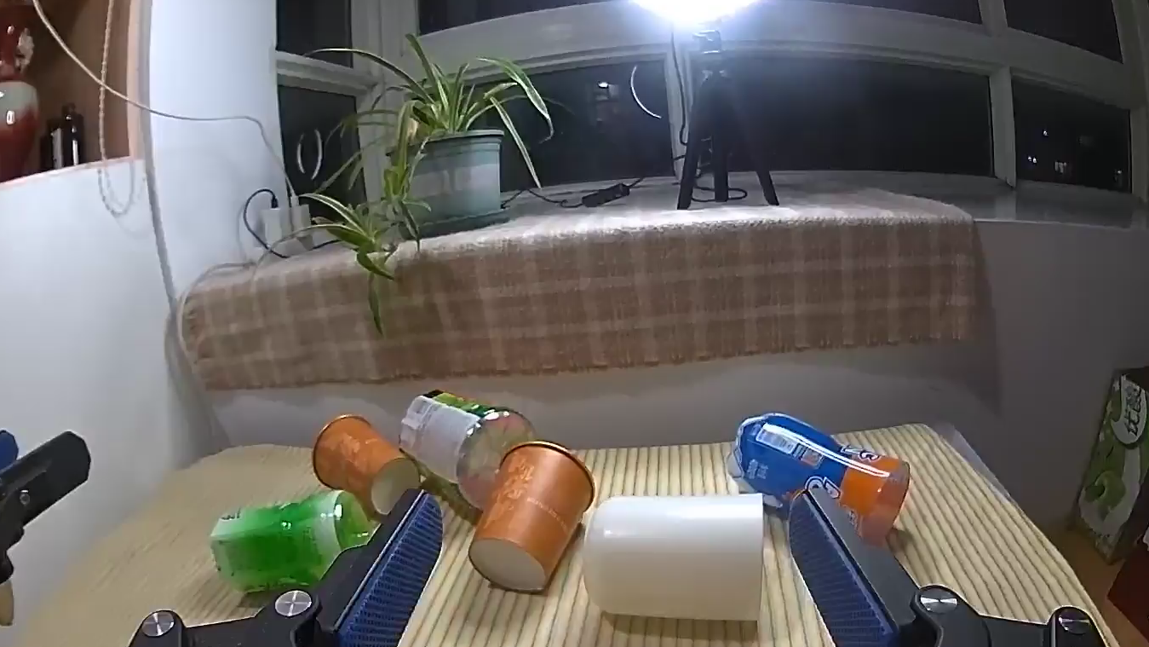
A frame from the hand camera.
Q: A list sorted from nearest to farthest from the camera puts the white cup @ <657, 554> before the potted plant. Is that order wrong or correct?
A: Correct
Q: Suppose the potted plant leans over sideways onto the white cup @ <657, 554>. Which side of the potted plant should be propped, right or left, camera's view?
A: Right
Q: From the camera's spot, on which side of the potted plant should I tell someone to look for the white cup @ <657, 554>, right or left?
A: Right
